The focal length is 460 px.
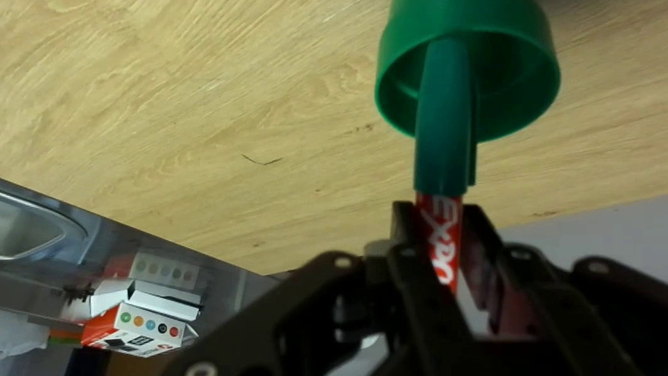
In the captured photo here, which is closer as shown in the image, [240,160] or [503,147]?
[503,147]

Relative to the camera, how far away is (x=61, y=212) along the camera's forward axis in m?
0.617

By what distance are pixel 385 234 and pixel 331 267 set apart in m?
0.458

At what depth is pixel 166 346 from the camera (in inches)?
40.15

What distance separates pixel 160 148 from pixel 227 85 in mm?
129

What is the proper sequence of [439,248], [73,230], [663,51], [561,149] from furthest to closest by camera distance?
[73,230], [561,149], [663,51], [439,248]

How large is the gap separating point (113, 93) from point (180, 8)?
119 mm

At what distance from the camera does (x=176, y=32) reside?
311 mm

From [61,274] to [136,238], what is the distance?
0.327 m

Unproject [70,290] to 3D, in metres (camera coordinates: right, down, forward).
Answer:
(-0.584, 0.228, 1.035)

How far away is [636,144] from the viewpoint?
365 mm

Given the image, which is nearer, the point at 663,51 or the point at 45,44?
the point at 663,51

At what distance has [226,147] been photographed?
42.7 centimetres

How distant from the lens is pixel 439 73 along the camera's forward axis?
0.156 metres

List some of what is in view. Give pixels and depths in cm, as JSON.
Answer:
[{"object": "marker", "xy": [441, 134], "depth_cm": 15.2}]

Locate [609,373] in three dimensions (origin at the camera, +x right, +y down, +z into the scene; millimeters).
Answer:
(45, 31, 74)

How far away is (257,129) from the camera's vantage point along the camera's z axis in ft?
1.305

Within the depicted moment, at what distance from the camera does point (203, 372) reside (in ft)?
0.275
